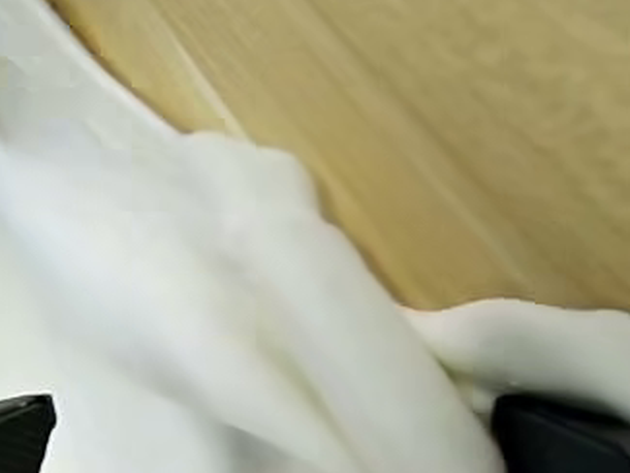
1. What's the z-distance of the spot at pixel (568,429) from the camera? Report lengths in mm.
71 mm
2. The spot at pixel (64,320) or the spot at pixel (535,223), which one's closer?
the spot at pixel (535,223)
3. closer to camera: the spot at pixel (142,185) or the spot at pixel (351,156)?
the spot at pixel (351,156)
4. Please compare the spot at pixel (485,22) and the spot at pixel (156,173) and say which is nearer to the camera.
the spot at pixel (485,22)
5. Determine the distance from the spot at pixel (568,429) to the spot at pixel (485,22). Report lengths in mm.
64 mm
